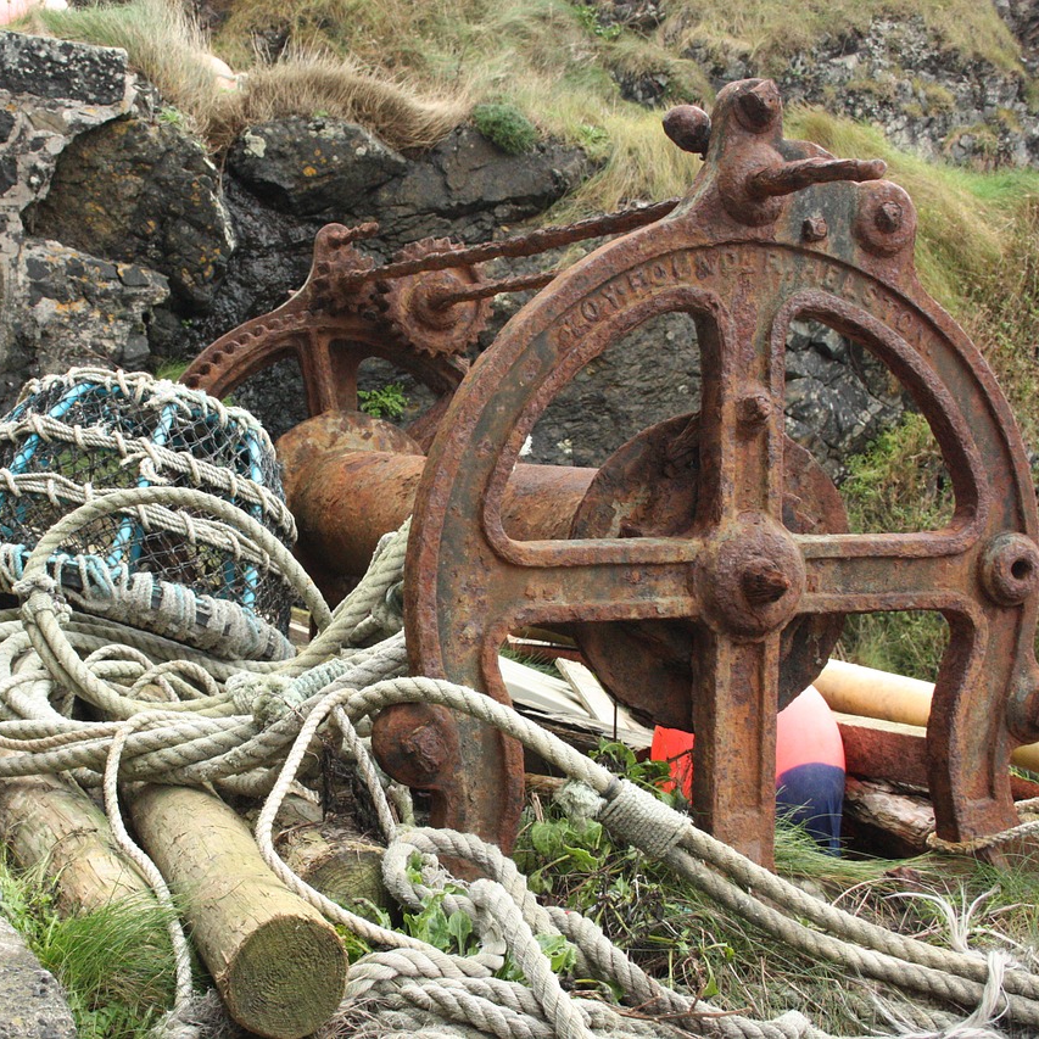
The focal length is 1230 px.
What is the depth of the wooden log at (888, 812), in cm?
229.1
